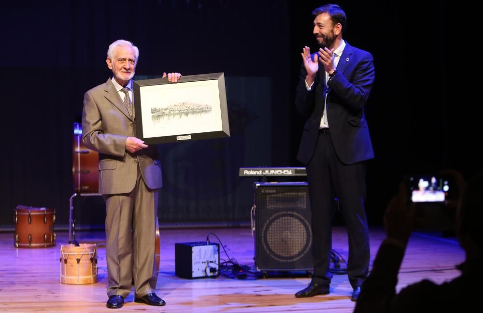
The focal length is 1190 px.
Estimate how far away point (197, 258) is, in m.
8.727
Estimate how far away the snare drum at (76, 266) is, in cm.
840.6
